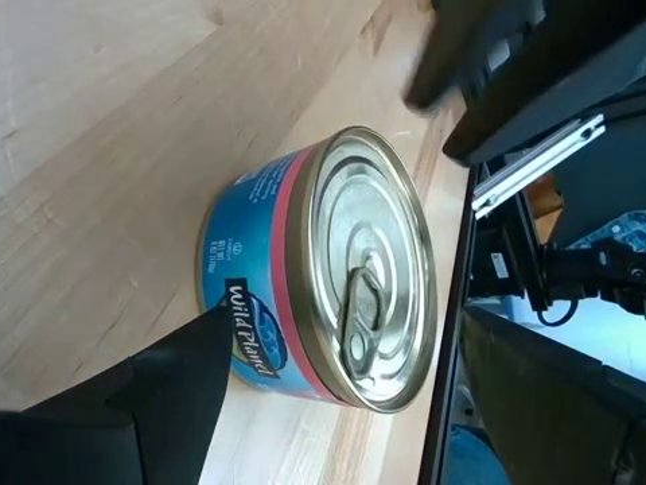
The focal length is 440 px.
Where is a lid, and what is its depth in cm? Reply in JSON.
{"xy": [372, 251], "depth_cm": 13.1}
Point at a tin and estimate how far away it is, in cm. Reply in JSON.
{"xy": [314, 231], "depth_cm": 10.8}
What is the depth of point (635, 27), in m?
0.090
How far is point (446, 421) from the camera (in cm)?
27.4
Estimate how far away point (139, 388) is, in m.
0.063
